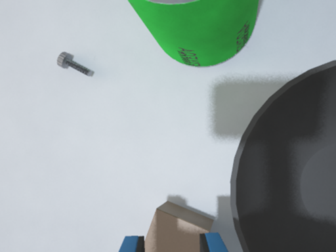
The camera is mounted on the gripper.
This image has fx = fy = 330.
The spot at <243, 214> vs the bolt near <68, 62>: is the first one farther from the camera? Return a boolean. false
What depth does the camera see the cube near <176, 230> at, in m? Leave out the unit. 0.199
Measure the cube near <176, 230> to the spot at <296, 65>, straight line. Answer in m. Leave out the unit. 0.135
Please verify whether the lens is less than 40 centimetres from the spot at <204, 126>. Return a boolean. true
